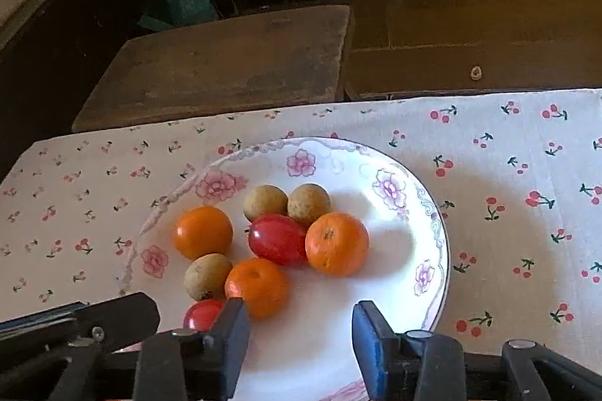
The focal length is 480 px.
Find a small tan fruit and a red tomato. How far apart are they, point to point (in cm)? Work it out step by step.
Small tan fruit: pixel (206, 274), depth: about 25.2 cm
Red tomato: pixel (274, 236), depth: about 26.0 cm
Difference across the image: about 4.2 cm
Depth difference = 26.0 - 25.2 = 0.8 cm
Total distance = sqrt(difference across the image^2 + depth difference^2) = sqrt(4.2^2 + 0.8^2) = 4.3 cm
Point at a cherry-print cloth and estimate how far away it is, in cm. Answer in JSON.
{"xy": [578, 248], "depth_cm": 23.3}
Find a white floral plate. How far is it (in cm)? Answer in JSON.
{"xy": [299, 374], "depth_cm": 22.8}
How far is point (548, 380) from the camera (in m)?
0.07
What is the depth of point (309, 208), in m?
0.27
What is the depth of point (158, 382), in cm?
7.5
